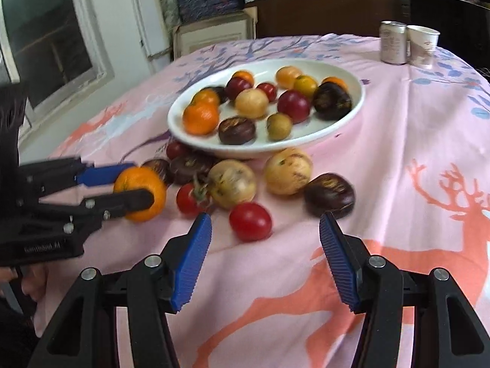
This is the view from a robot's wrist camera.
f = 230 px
Q1. Is the width of the red tomato at (251, 222) above 6 cm? Answer yes or no.
A1. No.

Q2. Depth to the tablecloth at (434, 165), please. (in centimetres)
A2. 18 cm.

Q3. Checking: how far is the orange at (141, 177) from my camera right now, in centimetres?
A3. 16 cm.

